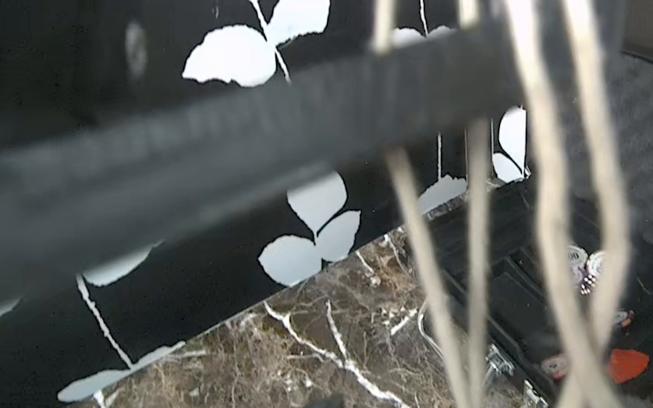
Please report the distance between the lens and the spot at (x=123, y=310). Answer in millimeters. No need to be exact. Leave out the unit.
647
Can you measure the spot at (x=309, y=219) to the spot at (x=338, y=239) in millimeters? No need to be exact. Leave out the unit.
55
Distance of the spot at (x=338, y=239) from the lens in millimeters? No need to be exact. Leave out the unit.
742
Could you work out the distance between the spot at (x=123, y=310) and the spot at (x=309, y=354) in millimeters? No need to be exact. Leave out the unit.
206
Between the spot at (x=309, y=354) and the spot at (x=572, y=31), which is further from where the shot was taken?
spot at (x=309, y=354)
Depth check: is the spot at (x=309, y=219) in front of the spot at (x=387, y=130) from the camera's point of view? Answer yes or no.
no
